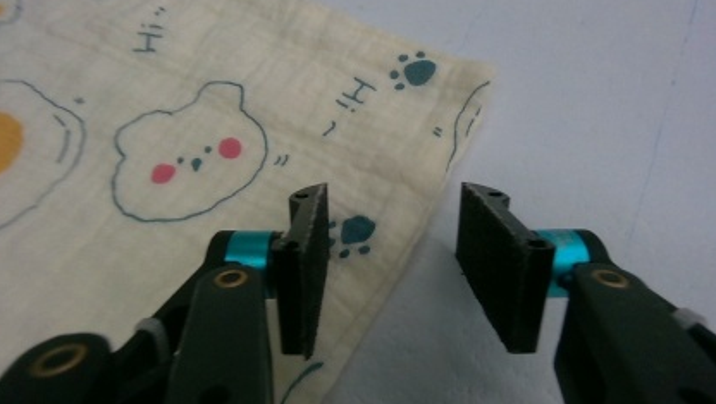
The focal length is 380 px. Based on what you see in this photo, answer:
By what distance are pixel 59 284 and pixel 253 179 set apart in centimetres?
6.5

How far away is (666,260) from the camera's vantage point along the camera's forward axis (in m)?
0.10

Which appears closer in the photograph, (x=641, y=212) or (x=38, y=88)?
(x=641, y=212)

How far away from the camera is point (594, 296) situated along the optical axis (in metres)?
0.06

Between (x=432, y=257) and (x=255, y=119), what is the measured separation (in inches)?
3.00

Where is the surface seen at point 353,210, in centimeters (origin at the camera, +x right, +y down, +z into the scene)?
(-0.1, 0.3, 11.5)

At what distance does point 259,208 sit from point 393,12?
9.5 cm

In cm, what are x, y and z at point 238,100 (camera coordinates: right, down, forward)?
(-4.3, -3.7, 13.4)

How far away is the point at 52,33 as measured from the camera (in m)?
0.15

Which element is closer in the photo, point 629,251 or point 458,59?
point 629,251

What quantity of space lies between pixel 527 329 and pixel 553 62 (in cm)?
10.5

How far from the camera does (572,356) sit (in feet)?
0.22

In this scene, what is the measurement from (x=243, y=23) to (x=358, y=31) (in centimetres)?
4.7

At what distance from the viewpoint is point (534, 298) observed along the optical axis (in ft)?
0.22

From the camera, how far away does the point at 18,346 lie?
0.10 meters

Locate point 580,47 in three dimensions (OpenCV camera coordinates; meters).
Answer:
(0.081, -0.057, 0.136)

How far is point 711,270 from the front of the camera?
0.334 ft

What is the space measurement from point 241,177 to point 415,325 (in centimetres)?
7.0

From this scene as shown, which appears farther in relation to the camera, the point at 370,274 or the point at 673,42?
the point at 673,42

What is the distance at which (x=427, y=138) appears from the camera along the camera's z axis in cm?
12.4

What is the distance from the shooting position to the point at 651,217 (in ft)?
0.36
